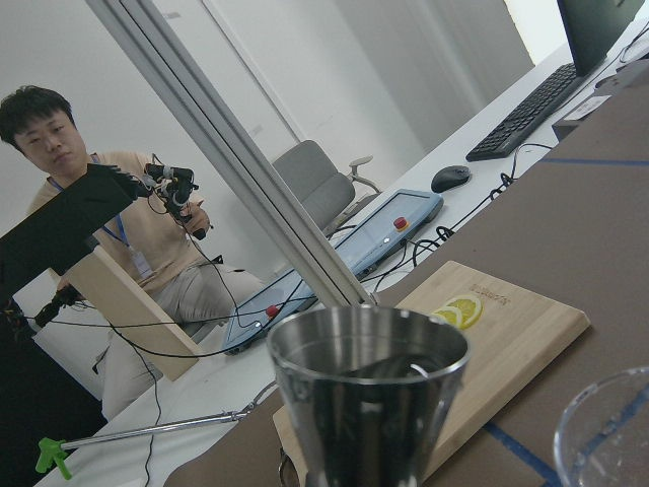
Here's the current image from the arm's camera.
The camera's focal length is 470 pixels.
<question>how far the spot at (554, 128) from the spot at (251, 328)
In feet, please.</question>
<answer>2.6 feet.</answer>
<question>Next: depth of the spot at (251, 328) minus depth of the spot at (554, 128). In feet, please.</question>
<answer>0.7 feet.</answer>
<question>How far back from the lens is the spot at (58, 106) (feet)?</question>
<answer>4.9 feet.</answer>
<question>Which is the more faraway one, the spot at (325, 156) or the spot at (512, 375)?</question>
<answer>The spot at (325, 156).</answer>
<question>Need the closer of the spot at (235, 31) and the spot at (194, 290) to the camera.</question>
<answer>The spot at (194, 290).</answer>
